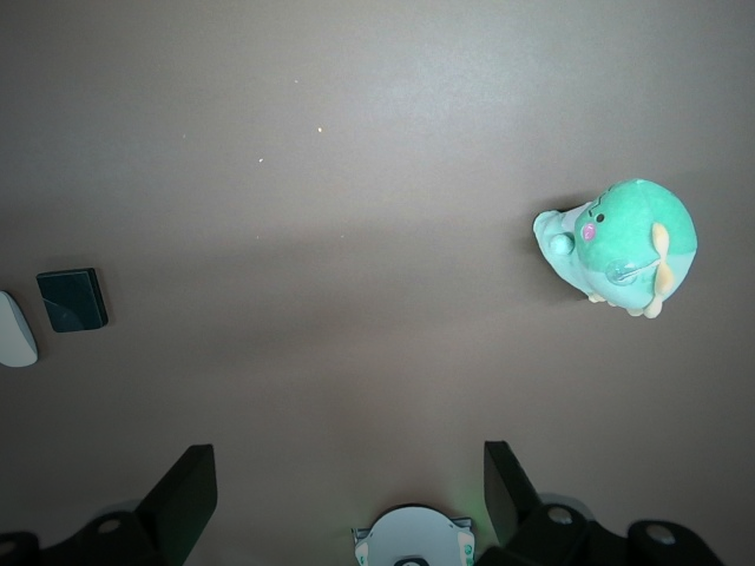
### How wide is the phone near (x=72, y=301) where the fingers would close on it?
0.078 metres

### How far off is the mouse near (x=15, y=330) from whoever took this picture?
0.622 metres

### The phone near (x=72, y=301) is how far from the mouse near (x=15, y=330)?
0.101 metres

